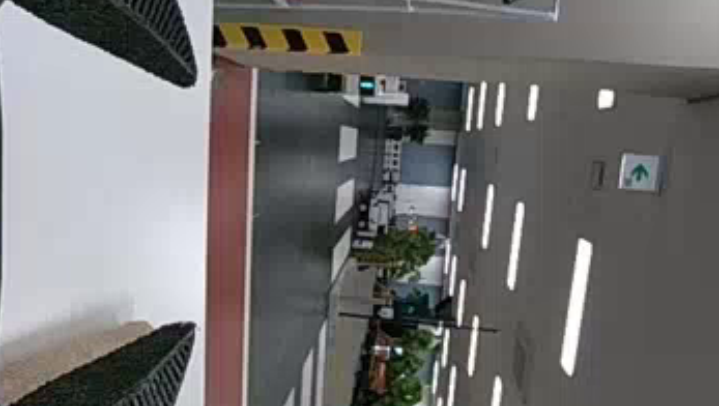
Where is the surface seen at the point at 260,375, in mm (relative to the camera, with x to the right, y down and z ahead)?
(-820, 1434, 3741)

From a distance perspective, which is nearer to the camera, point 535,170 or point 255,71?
point 255,71

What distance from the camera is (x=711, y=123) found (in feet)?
7.762

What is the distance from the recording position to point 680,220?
257.4cm

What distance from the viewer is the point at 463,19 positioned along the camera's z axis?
1.902 m

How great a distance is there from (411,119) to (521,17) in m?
9.399

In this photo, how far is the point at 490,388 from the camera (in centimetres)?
733.3

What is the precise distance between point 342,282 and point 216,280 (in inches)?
198.80

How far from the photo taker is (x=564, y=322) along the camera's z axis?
4.276 m

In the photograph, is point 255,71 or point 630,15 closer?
point 630,15

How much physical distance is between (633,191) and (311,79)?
10.286 feet

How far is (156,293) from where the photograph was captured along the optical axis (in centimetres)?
48.0

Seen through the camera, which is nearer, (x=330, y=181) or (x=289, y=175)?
(x=289, y=175)

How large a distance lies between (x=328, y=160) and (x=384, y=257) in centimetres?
360.5

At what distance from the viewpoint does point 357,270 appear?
9.075 meters

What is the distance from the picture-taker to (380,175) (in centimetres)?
1089.7

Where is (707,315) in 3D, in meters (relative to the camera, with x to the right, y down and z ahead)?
(1.834, 0.595, 2.267)

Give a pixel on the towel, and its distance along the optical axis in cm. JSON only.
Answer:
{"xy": [61, 357], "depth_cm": 35.1}
